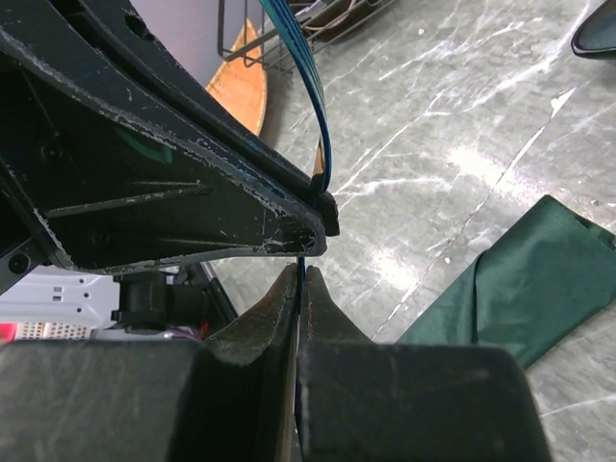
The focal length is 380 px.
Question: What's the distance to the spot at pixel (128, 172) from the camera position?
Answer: It's 11 centimetres away.

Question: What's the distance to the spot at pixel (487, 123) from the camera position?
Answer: It's 35 centimetres away.

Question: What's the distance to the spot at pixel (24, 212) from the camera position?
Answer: It's 11 centimetres away.

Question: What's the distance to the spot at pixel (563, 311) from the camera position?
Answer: It's 27 centimetres away.

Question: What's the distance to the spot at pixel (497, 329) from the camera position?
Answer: It's 30 centimetres away.

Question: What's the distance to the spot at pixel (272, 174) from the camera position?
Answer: It's 11 centimetres away.

